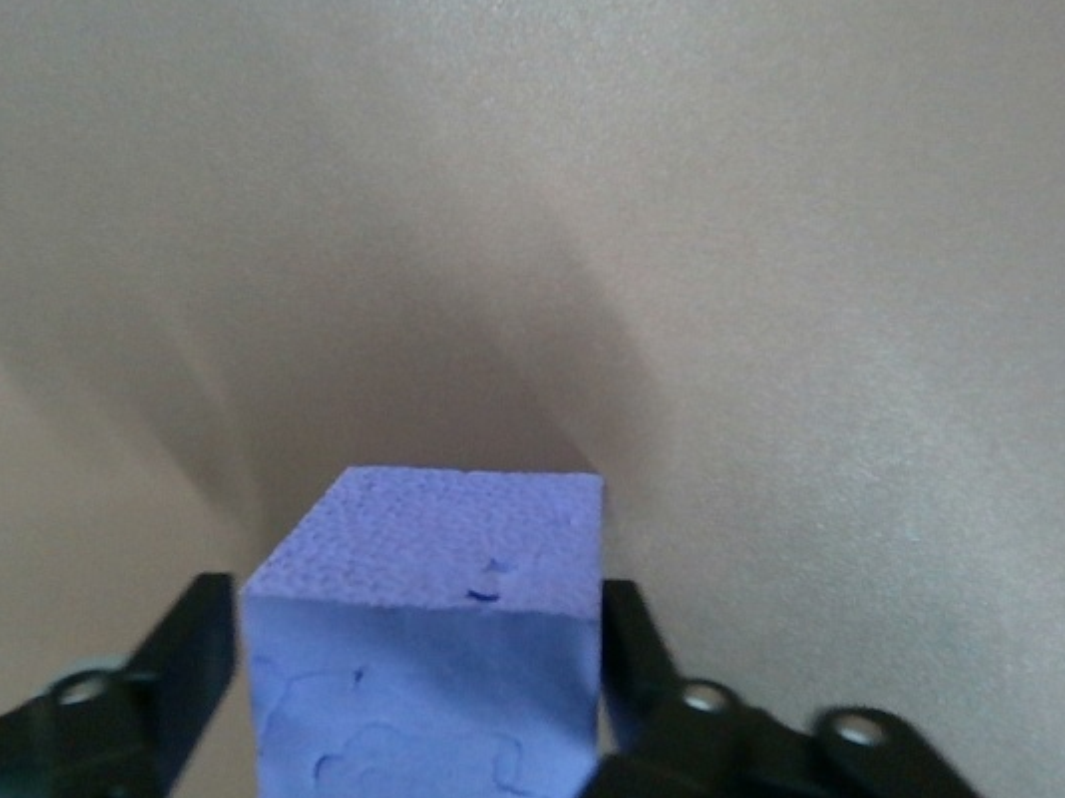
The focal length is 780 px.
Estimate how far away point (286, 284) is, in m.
0.18
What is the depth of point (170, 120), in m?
0.17
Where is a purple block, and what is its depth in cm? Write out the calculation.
Position in the image: (421, 621)
Edge pixels: (248, 638), (599, 638)
Size in pixels = 599 - 248 = 351 px
True size ≈ 5.7 cm
Distance from the camera = focal length · true size / size in pixels = 780 · 5.7 / 351 = 12.7 cm
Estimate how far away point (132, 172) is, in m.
0.18
